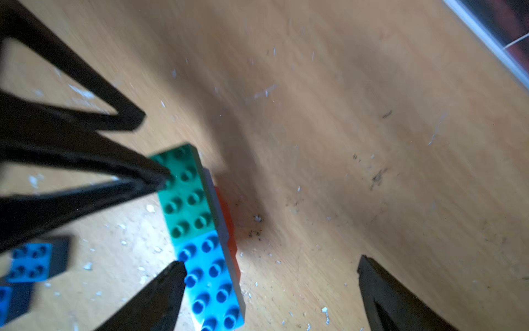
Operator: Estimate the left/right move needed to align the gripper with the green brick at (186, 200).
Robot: 53mm to the left.
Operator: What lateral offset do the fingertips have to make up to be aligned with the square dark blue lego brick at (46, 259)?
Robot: 206mm to the left.
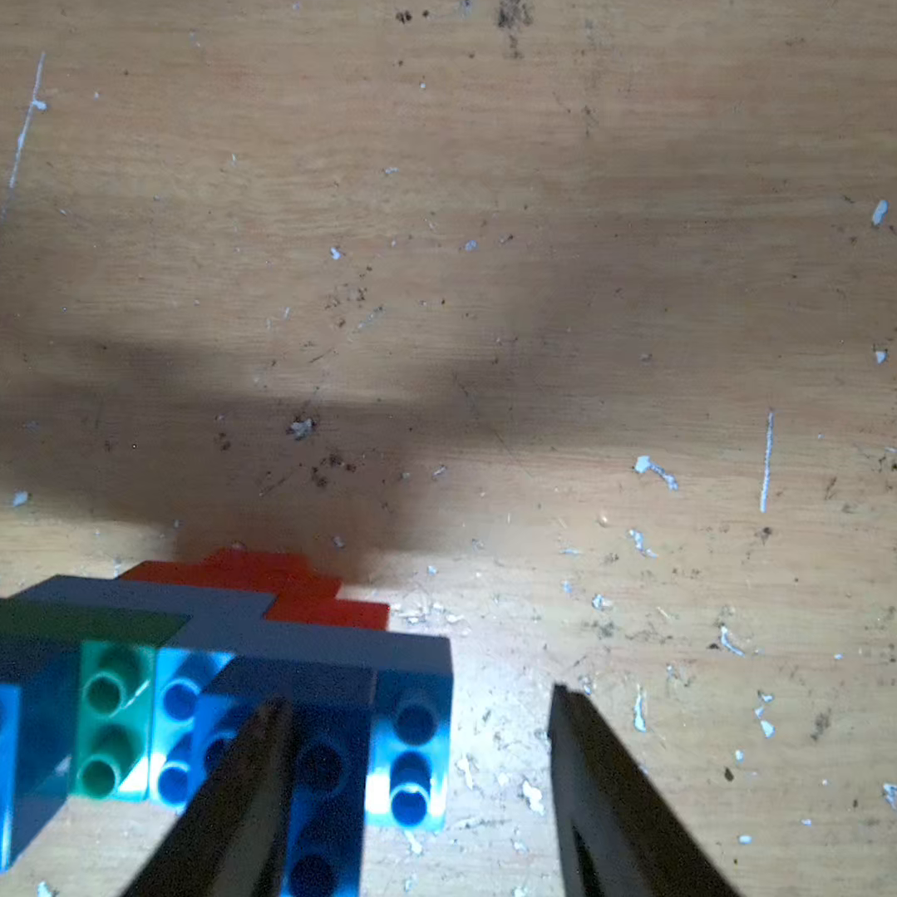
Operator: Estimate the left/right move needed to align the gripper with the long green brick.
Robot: 60mm to the left.
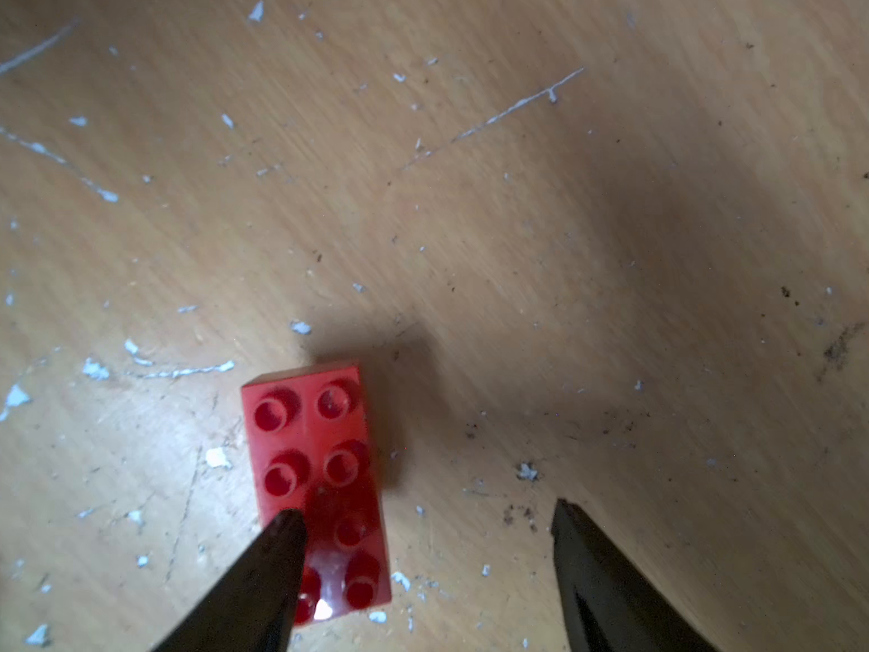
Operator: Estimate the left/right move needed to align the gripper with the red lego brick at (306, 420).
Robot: 30mm to the left.
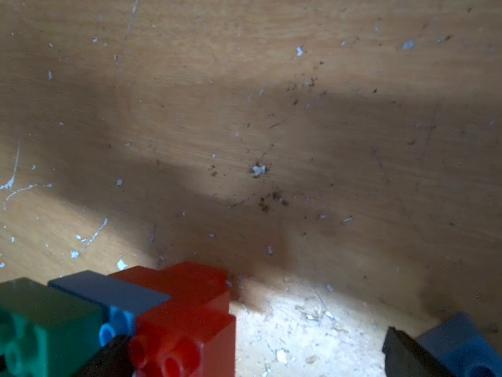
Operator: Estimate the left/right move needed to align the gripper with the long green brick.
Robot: 68mm to the left.
